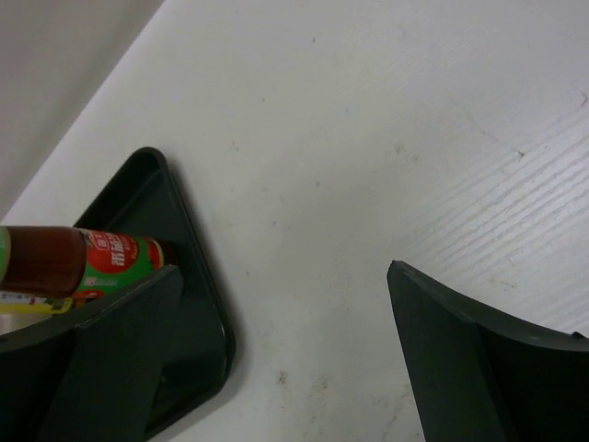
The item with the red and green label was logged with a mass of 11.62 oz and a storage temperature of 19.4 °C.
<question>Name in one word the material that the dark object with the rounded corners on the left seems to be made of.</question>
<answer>Plastic</answer>
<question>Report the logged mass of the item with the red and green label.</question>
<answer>Its logged mass is 11.62 oz.</answer>
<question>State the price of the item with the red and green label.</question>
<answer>I can't tell its price from the photo.</answer>
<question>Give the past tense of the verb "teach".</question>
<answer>It is "taught".</answer>
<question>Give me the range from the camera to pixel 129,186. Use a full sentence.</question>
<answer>Looking through the camera, pixel 129,186 is about 37.3 centimetres away.</answer>
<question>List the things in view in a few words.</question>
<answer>Bottle, yellow item, dark tray, gripper jaws, pale surface</answer>
